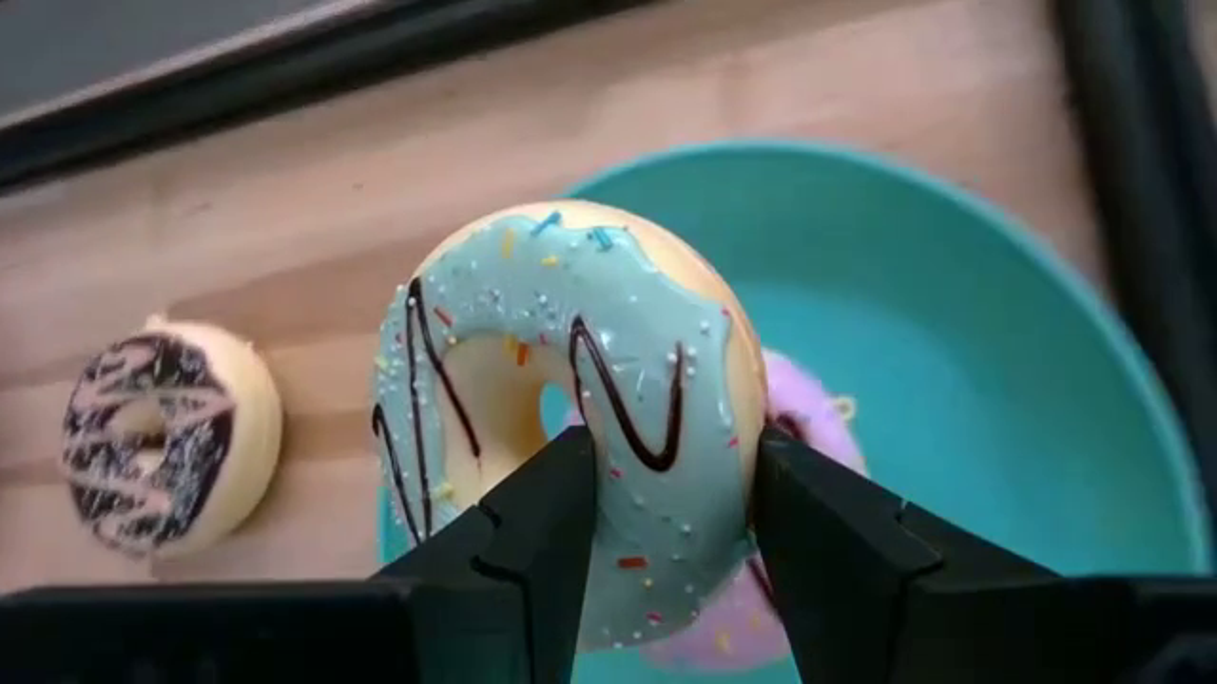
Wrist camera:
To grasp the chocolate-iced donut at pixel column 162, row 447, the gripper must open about 0.080 m.
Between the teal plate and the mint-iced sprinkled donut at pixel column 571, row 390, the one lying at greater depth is the teal plate.
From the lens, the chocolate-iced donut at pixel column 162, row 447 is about 0.213 m away.
